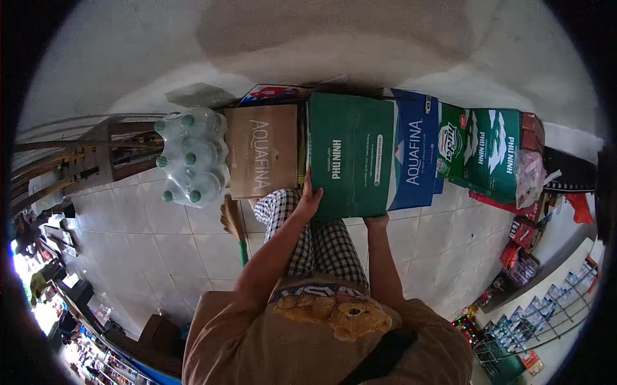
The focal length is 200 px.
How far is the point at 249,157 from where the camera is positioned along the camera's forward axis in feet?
2.334

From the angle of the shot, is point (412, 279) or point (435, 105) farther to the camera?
point (412, 279)

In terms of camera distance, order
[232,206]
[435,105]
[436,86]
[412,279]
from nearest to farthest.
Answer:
[436,86]
[435,105]
[232,206]
[412,279]

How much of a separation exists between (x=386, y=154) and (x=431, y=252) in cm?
126.5

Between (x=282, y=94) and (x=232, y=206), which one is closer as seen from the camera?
(x=282, y=94)

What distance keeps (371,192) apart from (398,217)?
33.42 inches

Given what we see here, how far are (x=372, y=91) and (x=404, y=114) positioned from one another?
15.1cm

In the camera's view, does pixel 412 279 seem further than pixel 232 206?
Yes

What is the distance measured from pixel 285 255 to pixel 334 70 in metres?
0.530

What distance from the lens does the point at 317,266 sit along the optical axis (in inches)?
21.61

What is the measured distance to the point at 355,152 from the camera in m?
0.546

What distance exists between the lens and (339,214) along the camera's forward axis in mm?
612

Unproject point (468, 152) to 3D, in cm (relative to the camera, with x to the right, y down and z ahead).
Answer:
(77.2, -21.0, 72.0)

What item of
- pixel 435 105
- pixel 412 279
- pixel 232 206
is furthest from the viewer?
pixel 412 279

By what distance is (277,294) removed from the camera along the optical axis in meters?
0.293

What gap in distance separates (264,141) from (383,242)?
0.533 m

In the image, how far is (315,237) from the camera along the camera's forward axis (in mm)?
627

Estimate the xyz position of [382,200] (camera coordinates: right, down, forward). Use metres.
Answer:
(0.226, 0.016, 0.595)

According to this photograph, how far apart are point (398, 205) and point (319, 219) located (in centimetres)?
33.5

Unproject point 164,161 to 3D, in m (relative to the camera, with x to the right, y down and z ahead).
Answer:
(-0.372, -0.087, 0.391)

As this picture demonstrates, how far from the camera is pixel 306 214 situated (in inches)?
21.07

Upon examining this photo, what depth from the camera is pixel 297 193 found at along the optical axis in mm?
617

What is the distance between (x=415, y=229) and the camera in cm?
130.3
